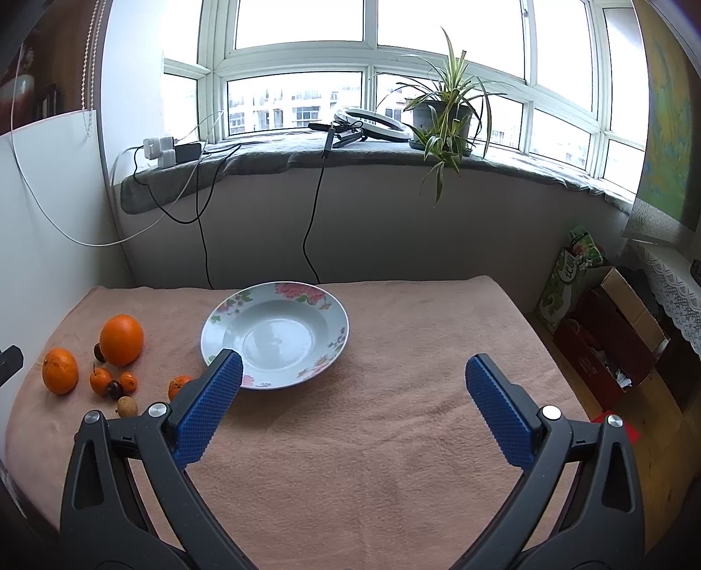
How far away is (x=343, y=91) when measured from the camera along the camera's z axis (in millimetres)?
1037

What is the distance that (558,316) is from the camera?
625 millimetres

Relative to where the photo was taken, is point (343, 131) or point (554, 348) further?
point (554, 348)

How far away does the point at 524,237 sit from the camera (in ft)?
1.923

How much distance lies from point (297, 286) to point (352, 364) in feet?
0.456

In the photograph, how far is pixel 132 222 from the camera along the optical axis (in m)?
0.468

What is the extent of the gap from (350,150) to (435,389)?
0.415 metres

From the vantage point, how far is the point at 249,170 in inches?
17.69

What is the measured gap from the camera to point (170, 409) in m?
0.062

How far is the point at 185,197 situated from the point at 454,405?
0.575 m

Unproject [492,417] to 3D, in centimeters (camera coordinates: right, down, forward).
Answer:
(5.0, 5.0, 7.7)

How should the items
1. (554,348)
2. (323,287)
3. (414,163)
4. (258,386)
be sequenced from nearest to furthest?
(258,386), (323,287), (414,163), (554,348)

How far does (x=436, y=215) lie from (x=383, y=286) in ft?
0.714

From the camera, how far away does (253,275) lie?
557 millimetres

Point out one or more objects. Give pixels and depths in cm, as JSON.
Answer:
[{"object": "pink cloth", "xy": [394, 439], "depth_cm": 21.7}, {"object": "flowered plate", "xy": [332, 351], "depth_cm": 28.2}]

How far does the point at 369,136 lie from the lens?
66.2 centimetres

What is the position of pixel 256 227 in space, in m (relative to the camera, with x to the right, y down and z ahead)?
(-0.190, -0.098, 0.504)

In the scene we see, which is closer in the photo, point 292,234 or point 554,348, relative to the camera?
point 292,234
